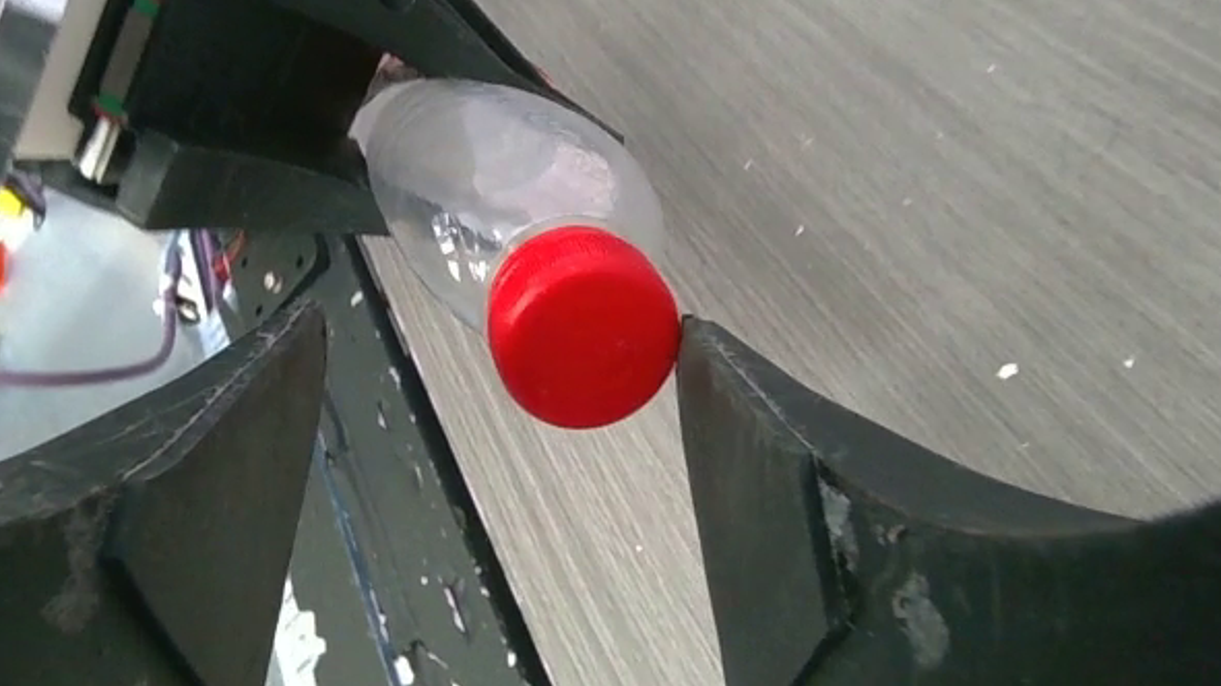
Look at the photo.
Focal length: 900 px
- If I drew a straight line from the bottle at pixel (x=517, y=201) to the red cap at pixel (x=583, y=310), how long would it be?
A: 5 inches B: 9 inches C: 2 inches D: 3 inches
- C
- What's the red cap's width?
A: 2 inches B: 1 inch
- B
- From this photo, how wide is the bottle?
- 2 inches.
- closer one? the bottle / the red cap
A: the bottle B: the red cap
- B
